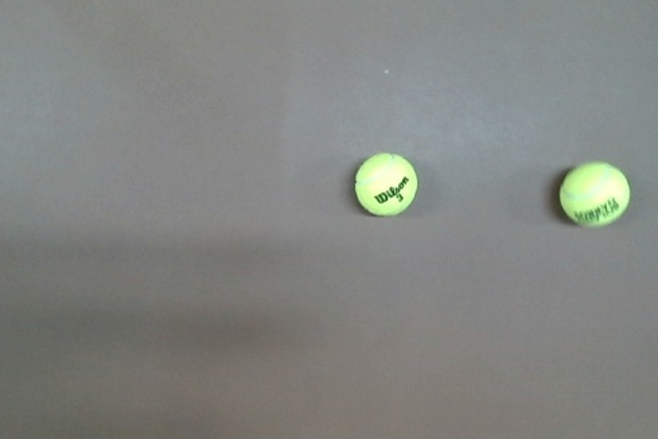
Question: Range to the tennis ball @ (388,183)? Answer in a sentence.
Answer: As far as I can tell, the tennis ball @ (388,183) is 55.9 centimeters from the camera.

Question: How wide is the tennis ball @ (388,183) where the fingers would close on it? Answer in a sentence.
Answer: The real width of the tennis ball @ (388,183) is roughly 6.6 centimeters.

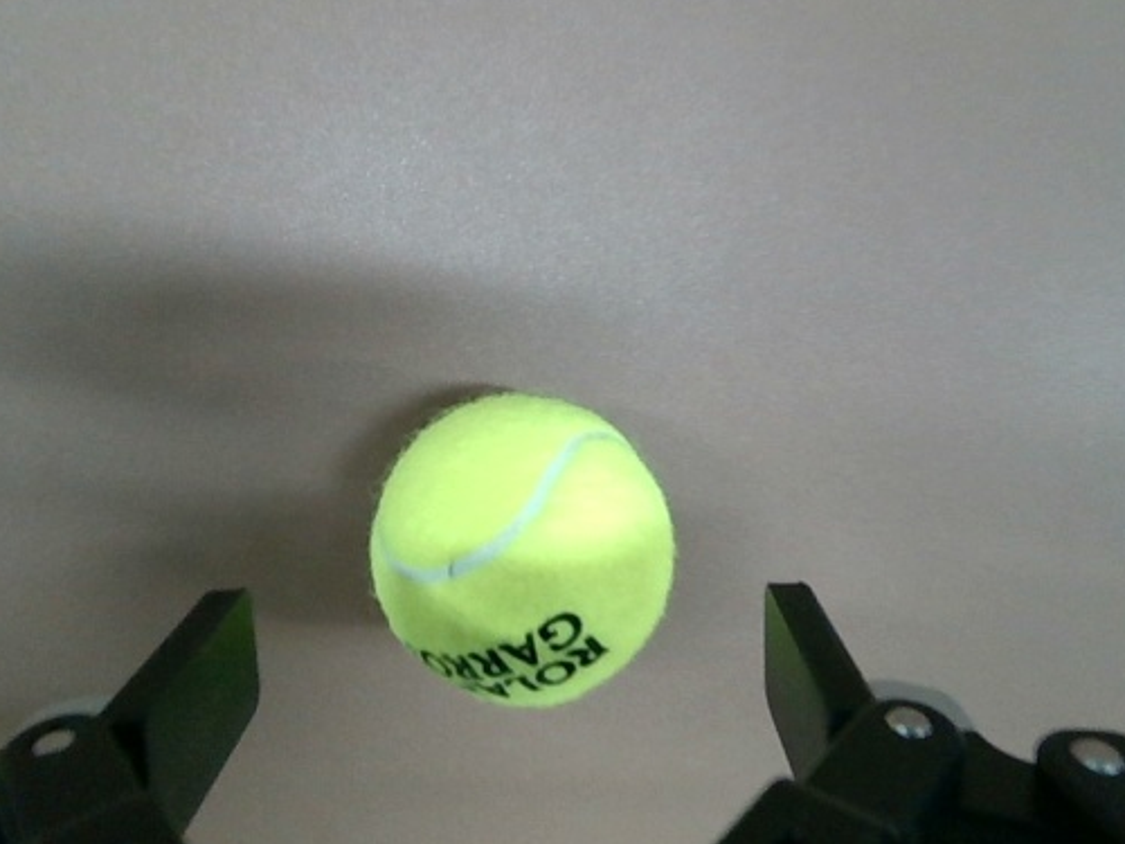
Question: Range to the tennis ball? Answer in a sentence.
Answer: As far as I can tell, the tennis ball is 17.5 centimeters from the camera.

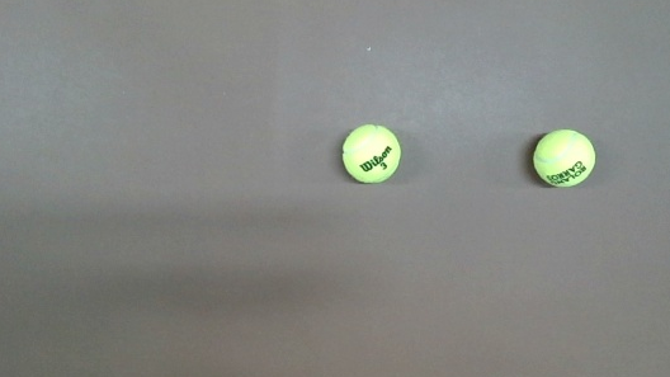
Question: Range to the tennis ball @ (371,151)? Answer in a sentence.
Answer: As far as I can tell, the tennis ball @ (371,151) is 55.7 centimeters from the camera.

